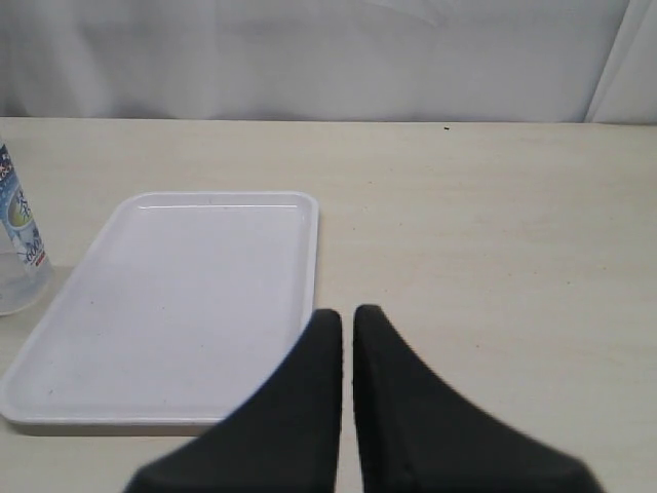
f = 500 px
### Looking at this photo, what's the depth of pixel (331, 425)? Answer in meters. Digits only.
0.07

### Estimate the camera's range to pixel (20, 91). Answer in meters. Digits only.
0.73

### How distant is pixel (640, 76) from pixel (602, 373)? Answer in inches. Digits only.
18

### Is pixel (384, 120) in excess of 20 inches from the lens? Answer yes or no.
yes

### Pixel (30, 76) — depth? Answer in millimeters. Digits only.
710

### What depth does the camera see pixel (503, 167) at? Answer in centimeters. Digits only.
57

